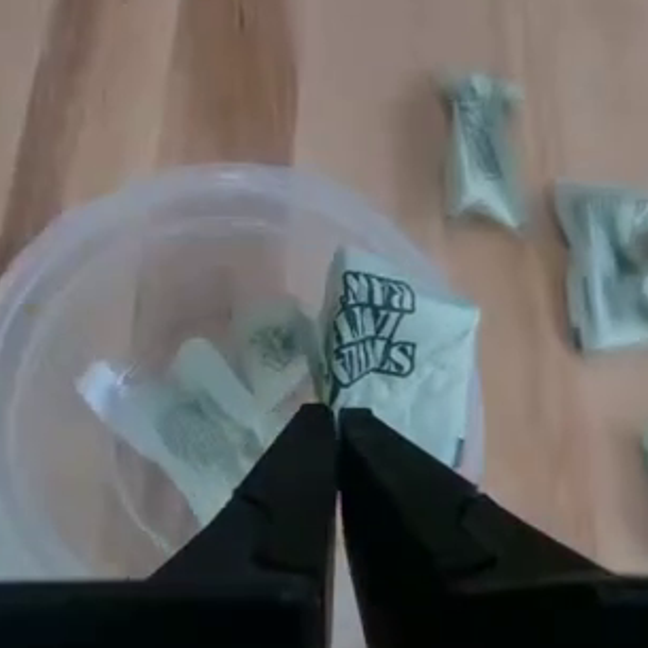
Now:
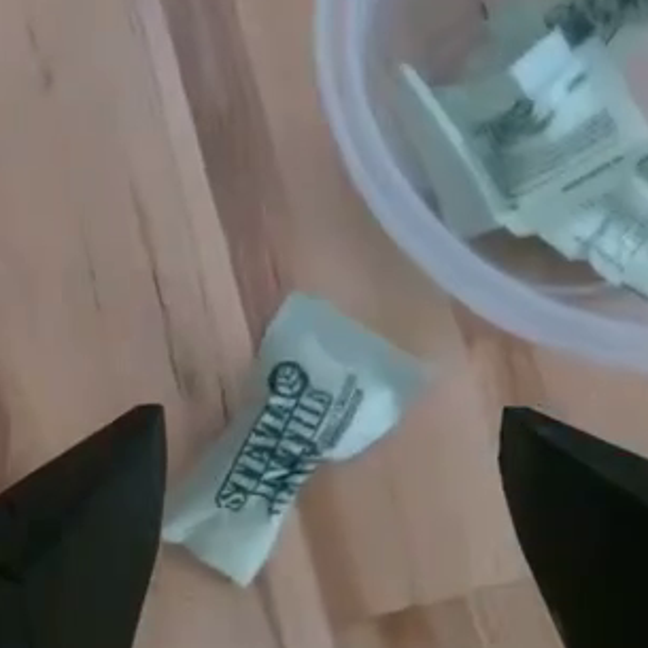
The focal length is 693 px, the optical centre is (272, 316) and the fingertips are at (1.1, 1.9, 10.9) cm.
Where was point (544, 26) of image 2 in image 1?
[249, 342]
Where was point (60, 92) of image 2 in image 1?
out of view
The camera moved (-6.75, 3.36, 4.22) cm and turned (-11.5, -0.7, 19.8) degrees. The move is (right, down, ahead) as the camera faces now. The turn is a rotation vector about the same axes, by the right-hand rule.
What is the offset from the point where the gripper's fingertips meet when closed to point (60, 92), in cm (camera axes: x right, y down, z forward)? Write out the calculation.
Same point in image 1: out of view, so can't triangulate
Estimated depth: about 16.5 cm
Right of the camera = (x - centre x) * depth / focal length = (60 - 272) * 16.5 / 693 = -5.0 cm
Down from the camera = (y - centre y) * depth / focal length = (92 - 316) * 16.5 / 693 = -5.3 cm
From the fingertips = (right, down, depth) - fingertips = (-5.0, -5.3, 16.5) - (1.1, 1.9, 10.9) = (-6.1, -7.2, 5.6) cm
Between the fingers? no
